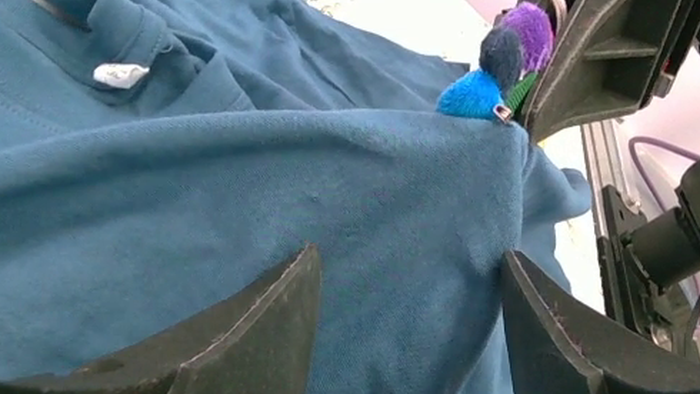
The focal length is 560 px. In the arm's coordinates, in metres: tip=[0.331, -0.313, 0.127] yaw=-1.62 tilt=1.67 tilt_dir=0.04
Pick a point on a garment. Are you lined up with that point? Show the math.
Garment: at (95, 260)
Going straight down, the gripper lands at: (409, 263)
Gap right in the picture ≈ -0.067 m
Gap up in the picture ≈ 0.015 m
Picture right, in the arm's axes = (cos(yaw), sin(yaw)) = (cos(-1.62), sin(-1.62)) = (-0.049, -0.999)
Picture up, in the arm's axes = (-sin(yaw), cos(yaw)) = (0.999, -0.049)
Move = gap right * picture right + gap up * picture up = -0.067 * (-0.049, -0.999) + 0.015 * (0.999, -0.049) = (0.018, 0.066) m
Goal = tip + move = (0.331, -0.313) + (0.018, 0.066) = (0.349, -0.247) m
Length of the move = sqrt(0.018^2 + 0.066^2) = 0.068 m
Lined up (within 0.02 m)? 0.068 >= 0.02, so no
